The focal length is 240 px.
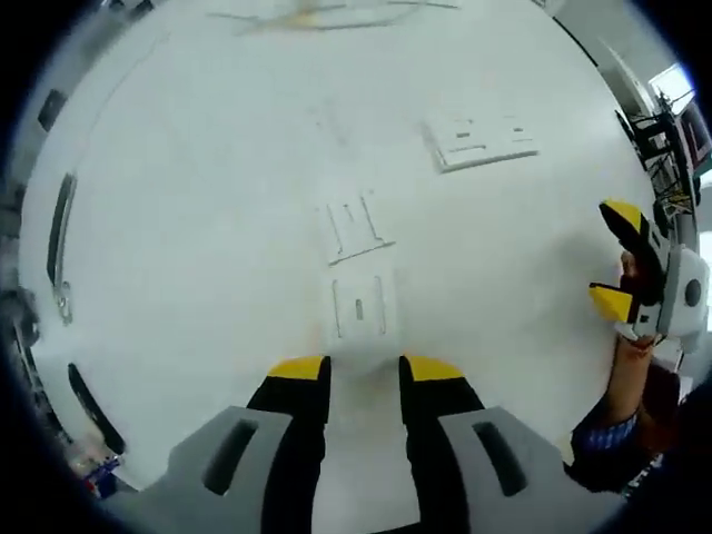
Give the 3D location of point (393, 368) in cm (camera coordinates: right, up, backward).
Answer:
(1.8, -6.8, -13.8)

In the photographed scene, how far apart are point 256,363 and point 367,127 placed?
0.17 meters

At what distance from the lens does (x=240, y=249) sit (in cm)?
13.4

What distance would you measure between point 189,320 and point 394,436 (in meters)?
0.17

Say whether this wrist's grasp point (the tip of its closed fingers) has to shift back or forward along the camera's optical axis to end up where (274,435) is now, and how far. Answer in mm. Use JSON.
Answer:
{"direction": "back", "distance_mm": 74}

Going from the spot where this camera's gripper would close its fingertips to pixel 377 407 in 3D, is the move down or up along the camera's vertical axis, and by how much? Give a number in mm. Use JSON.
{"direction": "down", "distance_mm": 48}

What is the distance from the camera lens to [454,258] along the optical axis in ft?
0.46

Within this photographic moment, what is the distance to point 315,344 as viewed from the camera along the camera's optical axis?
0.444 ft

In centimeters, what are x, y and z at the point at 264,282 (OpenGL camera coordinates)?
(-6.1, -1.3, -13.4)

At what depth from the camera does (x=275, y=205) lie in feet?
0.45

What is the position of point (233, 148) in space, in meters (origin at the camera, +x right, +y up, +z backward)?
(-0.092, 0.080, -0.134)

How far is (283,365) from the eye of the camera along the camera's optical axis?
9.6 centimetres

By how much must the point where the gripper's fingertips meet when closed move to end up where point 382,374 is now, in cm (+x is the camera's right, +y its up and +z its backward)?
(1.4, -2.1, -1.3)

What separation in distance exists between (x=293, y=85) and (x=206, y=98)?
83mm

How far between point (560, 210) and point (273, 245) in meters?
0.23

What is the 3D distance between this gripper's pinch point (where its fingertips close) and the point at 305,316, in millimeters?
38

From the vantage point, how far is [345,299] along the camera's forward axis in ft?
0.45

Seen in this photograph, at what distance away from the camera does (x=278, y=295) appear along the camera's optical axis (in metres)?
0.14

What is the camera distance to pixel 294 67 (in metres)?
0.14

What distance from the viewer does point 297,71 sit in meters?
0.14

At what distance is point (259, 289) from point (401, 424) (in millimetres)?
133

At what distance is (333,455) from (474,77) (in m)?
0.34
